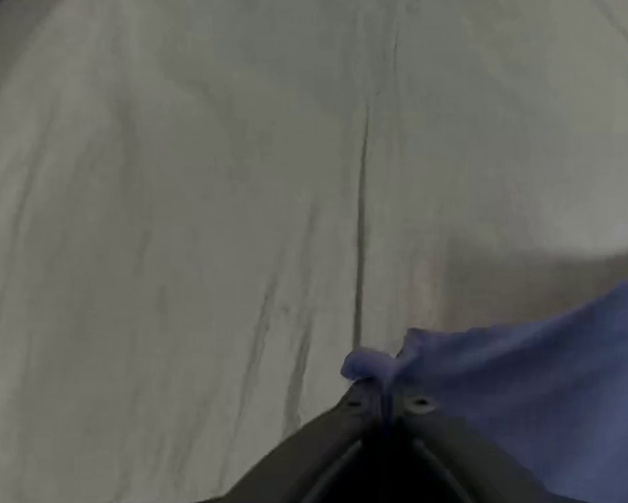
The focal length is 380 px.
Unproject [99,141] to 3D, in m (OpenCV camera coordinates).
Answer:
(-0.158, -0.075, 0.242)

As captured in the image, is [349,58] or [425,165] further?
[349,58]

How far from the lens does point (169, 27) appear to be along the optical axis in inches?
11.48

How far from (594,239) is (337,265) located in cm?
17.6

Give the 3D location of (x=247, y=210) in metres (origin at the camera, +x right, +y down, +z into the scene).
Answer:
(-0.039, -0.023, 0.217)

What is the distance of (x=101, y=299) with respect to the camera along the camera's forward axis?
0.198 metres

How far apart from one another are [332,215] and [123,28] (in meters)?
0.287

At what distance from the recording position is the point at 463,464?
0.213 feet

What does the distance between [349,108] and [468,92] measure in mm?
97

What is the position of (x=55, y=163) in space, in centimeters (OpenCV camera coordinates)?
(-19.3, -5.9, 23.6)

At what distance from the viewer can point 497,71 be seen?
26.6 cm

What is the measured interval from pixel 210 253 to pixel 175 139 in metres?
0.089

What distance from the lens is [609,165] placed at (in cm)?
23.0

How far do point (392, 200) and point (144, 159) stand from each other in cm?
16.4

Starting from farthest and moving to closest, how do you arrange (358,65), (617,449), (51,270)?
(358,65) > (51,270) > (617,449)

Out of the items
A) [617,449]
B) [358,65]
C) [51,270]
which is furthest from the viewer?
[358,65]

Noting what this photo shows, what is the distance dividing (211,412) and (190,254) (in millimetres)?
85

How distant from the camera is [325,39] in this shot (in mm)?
278

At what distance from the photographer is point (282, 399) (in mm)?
177

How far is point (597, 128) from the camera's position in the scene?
245mm

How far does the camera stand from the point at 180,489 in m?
0.160

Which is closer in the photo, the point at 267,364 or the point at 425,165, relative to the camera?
the point at 267,364

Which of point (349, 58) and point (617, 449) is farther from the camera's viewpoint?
point (349, 58)
